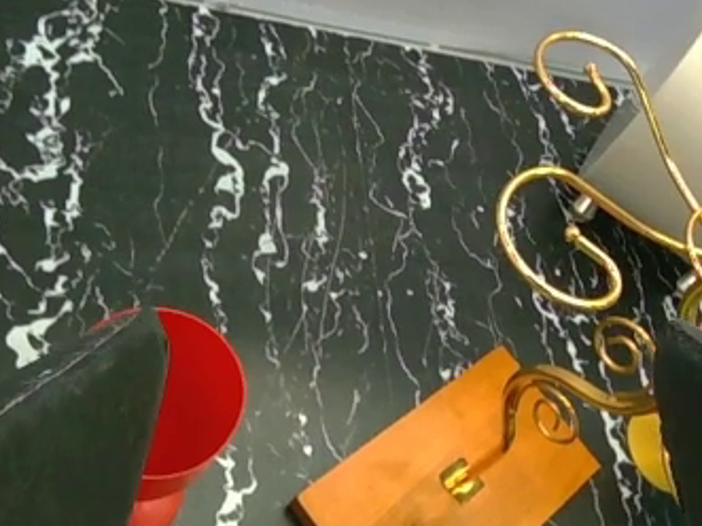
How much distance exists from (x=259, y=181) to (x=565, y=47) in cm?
41.7

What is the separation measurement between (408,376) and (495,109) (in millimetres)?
324

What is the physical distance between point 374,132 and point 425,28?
0.534 ft

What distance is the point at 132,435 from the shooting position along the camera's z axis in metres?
0.137

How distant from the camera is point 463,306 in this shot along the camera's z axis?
0.688 metres

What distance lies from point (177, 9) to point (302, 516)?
459mm

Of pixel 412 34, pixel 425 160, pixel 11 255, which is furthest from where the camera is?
pixel 412 34

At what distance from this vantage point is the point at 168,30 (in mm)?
735

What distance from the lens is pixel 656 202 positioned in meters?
0.691

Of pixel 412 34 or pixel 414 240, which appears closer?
pixel 414 240

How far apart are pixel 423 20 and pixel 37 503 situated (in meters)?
0.798

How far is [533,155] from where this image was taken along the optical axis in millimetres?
812

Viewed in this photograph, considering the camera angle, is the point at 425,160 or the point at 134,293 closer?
the point at 134,293

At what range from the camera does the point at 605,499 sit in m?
0.638

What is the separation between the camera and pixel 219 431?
0.425 metres

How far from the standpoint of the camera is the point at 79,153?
2.102 ft

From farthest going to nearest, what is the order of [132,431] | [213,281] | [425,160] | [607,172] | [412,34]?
[412,34] → [425,160] → [607,172] → [213,281] → [132,431]

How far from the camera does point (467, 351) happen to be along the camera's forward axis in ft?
2.184

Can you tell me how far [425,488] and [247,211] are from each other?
0.253 meters

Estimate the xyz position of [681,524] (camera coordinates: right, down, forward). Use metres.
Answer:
(0.263, 0.208, 0.648)

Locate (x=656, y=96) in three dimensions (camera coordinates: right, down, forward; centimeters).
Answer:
(24.0, -13.1, 63.0)

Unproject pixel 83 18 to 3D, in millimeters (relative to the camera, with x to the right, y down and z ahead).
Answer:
(-225, -208, 710)

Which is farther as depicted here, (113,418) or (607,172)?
(607,172)
